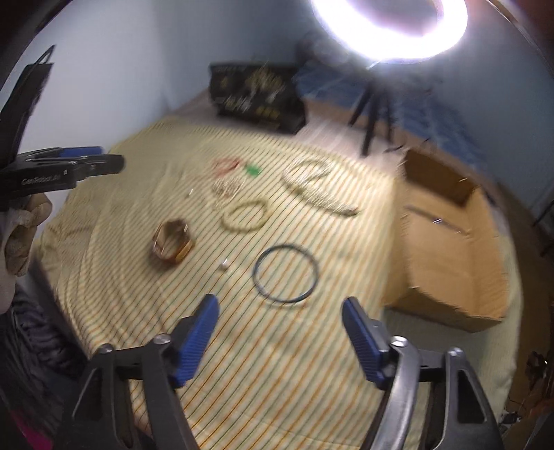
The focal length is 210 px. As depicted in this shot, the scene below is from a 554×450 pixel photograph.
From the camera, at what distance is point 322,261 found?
0.792 ft

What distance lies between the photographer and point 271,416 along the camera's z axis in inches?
6.05

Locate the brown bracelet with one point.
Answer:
[172, 245]

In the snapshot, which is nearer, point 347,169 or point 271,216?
point 271,216

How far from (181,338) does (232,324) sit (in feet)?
0.467

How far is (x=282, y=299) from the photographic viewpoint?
220 mm

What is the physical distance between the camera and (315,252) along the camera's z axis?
24.8cm

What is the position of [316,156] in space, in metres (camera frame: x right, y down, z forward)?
(0.067, -0.145, 0.345)

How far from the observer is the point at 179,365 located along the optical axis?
2.40 inches

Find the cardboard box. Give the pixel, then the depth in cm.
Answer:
[454, 242], 24.6 cm

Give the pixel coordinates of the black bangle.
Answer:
(285,273)

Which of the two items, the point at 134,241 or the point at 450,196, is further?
the point at 450,196

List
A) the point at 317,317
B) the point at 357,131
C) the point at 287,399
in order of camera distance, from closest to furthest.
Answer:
the point at 287,399 < the point at 317,317 < the point at 357,131

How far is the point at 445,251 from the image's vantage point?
23.9 cm

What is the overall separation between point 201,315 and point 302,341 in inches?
5.44

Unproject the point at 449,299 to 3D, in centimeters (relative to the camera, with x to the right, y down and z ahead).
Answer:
(21.8, 7.4, 19.9)

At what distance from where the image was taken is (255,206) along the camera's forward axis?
288mm

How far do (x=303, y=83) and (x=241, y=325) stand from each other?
837 mm

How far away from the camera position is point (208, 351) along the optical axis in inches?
7.44

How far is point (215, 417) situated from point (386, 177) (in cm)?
41.6
